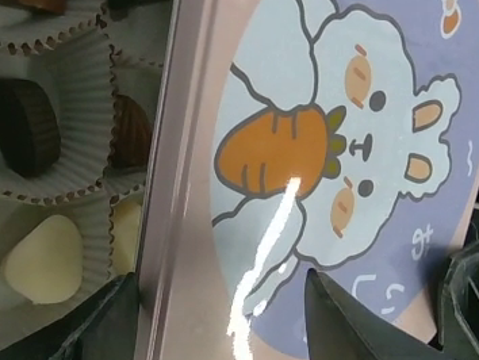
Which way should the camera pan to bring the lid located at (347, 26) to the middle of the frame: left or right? right
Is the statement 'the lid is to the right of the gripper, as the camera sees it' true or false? true
